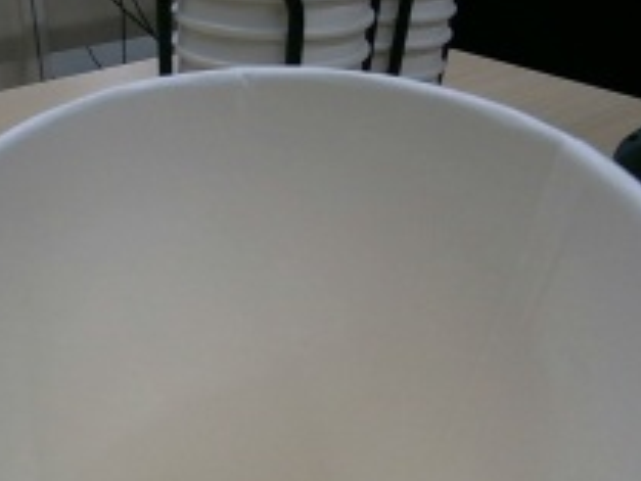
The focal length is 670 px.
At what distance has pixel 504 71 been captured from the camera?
0.585 metres

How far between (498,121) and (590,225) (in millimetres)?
19

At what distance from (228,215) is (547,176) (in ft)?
0.159

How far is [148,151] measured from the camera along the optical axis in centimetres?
10.0

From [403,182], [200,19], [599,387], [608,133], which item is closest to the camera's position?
[599,387]

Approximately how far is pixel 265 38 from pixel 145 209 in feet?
0.591

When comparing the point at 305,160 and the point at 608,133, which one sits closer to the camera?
the point at 305,160

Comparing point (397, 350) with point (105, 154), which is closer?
point (105, 154)

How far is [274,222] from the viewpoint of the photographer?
0.379 feet

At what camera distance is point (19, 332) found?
0.281 ft

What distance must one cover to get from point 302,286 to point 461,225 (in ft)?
0.107

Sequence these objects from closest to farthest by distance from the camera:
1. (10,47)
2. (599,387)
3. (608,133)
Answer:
(599,387), (608,133), (10,47)

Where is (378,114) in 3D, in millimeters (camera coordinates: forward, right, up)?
(104, 8, 19)

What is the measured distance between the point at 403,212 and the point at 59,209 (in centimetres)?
5.2

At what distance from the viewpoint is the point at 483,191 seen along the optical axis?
100 mm

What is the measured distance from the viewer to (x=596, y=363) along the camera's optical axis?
8.7 cm

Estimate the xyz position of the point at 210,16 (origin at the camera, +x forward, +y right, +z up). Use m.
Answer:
(0.273, -0.045, 0.091)

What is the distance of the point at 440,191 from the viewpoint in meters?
0.104

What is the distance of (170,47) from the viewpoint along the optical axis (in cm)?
29.5

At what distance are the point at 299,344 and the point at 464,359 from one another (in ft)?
0.114

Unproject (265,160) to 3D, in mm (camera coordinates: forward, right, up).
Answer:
(109, -9, 13)

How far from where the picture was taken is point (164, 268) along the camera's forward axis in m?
0.112
